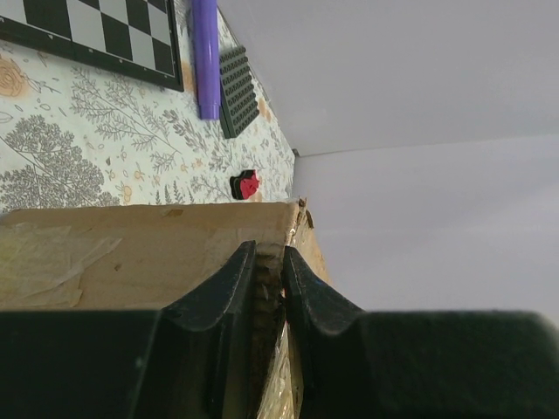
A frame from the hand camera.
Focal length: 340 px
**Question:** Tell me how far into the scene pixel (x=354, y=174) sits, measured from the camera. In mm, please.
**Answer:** 942

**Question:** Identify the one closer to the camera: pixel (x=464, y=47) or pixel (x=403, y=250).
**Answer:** pixel (x=464, y=47)

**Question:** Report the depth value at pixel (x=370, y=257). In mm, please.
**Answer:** 837

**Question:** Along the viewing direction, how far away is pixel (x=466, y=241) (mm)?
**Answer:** 778

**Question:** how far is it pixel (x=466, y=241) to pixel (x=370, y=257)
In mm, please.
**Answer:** 217

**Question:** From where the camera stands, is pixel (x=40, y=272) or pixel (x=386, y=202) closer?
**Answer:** pixel (x=40, y=272)

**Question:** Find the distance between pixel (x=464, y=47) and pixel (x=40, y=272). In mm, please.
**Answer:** 741

